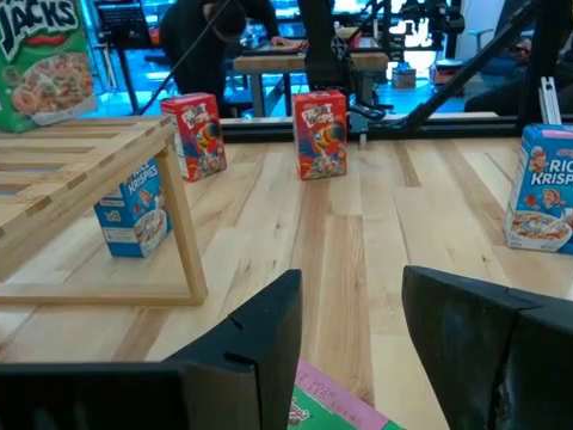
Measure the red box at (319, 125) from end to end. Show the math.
Physical span ≈ 12.9 cm
Edge pixels: (319, 91), (319, 177)
Span in the image = 177 - 91 = 86 px
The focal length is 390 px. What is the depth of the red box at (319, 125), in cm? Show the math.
Depth = focal length × physical span / span in the image = 390 × 12.9 / 86 = 58.5 cm
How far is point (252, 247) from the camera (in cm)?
44.3
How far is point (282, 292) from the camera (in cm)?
8.7
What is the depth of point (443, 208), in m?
0.509
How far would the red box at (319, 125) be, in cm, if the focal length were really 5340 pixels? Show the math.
Depth = focal length × physical span / span in the image = 5340 × 12.9 / 86 = 801.0 cm
